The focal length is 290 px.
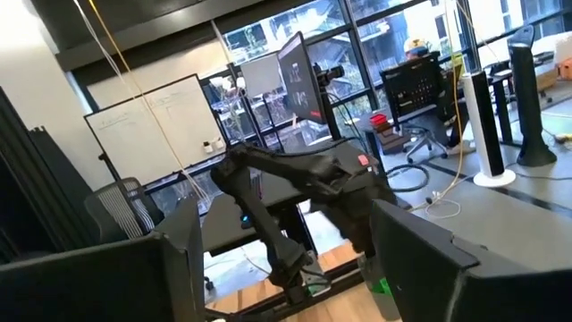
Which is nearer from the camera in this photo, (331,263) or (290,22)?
(331,263)

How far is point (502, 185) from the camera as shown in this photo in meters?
2.31

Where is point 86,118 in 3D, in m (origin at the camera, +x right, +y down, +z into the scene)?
(-2.063, -0.428, 2.892)

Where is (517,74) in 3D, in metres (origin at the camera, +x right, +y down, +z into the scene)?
(1.870, -0.717, 2.388)

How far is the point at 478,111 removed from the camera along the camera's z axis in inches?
89.22

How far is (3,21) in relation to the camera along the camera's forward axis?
272.0 centimetres

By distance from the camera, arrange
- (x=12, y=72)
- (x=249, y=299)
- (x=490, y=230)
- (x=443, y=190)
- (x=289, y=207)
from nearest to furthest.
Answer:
1. (x=249, y=299)
2. (x=289, y=207)
3. (x=490, y=230)
4. (x=443, y=190)
5. (x=12, y=72)

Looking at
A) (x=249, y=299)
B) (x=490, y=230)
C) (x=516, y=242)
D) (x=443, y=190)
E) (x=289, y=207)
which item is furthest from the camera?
(x=443, y=190)

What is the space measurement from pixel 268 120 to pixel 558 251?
9.023 feet

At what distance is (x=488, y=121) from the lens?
2.30 meters

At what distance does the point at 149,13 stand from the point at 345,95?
94.58 inches

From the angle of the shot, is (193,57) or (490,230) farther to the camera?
(193,57)

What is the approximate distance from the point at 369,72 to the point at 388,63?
0.27 meters

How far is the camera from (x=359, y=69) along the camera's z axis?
3630 mm

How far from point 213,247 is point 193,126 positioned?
7.415 feet

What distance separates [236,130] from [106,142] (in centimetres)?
134.0

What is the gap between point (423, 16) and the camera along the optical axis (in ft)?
11.71

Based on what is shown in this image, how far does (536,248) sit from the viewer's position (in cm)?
165.6

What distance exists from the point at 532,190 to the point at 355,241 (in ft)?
7.57

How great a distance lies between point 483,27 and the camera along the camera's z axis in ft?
11.53

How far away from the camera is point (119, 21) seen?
307.0 cm

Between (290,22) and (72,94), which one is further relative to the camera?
(290,22)

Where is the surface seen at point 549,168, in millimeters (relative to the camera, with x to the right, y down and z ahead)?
(2057, 60, 2299)
